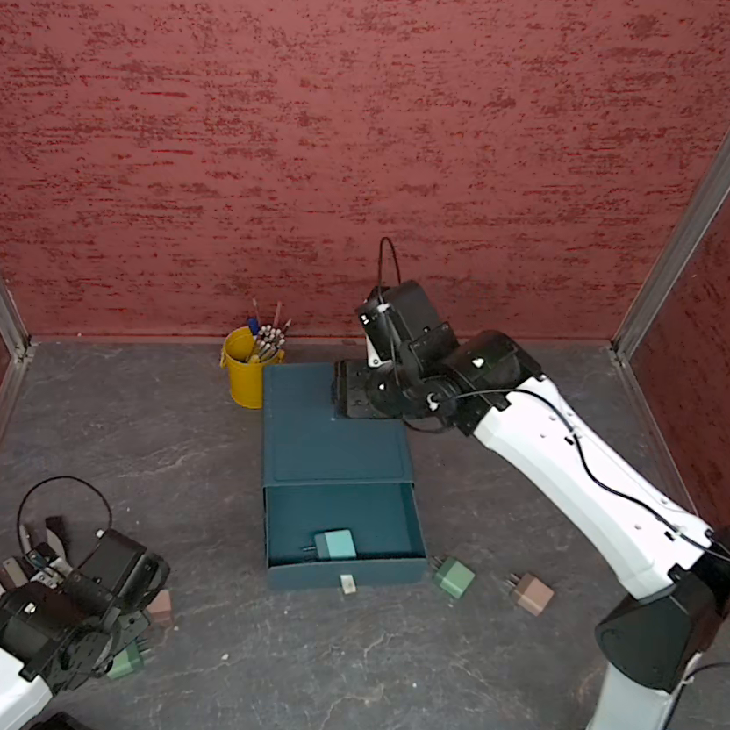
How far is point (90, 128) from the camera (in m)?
0.938
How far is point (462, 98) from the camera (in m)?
0.897
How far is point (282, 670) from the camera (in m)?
0.850
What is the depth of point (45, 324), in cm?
124.7
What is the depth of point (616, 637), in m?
0.505
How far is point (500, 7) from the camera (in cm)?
80.9
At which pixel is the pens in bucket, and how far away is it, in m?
(271, 339), 1.004 m
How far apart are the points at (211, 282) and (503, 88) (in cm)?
56.8
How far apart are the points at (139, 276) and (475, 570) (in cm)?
75.9
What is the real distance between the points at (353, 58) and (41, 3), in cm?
40.6
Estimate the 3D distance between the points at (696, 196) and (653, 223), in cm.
7.3
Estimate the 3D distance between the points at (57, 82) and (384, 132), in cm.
46.9
